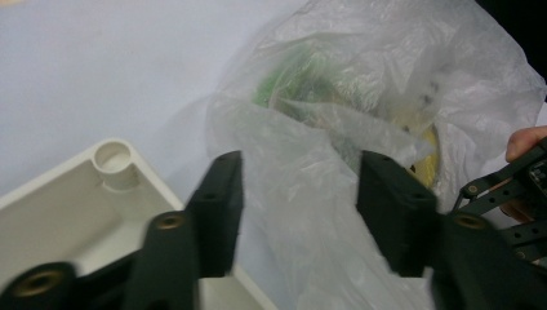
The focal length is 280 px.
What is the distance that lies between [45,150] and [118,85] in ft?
0.243

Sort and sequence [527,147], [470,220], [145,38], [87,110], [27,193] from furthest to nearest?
[145,38] > [87,110] > [527,147] > [27,193] > [470,220]

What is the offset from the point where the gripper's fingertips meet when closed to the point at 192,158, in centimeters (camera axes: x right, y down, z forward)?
(-7.6, -0.5, 11.6)

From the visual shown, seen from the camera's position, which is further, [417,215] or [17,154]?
[17,154]

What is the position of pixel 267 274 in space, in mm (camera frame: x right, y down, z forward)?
(-4, 89, 208)

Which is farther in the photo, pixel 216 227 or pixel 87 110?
pixel 87 110

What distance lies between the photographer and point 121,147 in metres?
0.138

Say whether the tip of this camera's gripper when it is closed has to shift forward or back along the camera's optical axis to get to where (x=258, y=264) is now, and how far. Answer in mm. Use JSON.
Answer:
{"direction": "forward", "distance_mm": 96}

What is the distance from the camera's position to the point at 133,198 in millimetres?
159

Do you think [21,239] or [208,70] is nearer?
[21,239]

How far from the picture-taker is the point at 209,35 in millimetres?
291

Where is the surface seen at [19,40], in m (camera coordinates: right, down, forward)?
(-0.209, -0.094, 0.230)

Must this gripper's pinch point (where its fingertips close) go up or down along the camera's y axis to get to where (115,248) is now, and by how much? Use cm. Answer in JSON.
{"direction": "down", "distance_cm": 5.5}

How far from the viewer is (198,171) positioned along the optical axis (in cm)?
22.6

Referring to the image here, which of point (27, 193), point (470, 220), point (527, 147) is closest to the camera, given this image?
point (470, 220)

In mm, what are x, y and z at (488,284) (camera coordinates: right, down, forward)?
(39, 23, 50)

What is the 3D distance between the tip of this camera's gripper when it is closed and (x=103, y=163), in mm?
94

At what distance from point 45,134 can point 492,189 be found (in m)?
0.324

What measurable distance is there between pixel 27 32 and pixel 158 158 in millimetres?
156

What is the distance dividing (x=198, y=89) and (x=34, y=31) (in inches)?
5.61

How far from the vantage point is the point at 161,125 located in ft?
0.766

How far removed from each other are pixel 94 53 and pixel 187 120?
0.102 metres

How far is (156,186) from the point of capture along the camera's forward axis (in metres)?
0.132

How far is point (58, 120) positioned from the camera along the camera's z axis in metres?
0.212

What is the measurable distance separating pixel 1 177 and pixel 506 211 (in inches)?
14.17

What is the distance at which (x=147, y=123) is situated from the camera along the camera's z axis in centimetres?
23.1

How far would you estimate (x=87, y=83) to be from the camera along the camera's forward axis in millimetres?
231
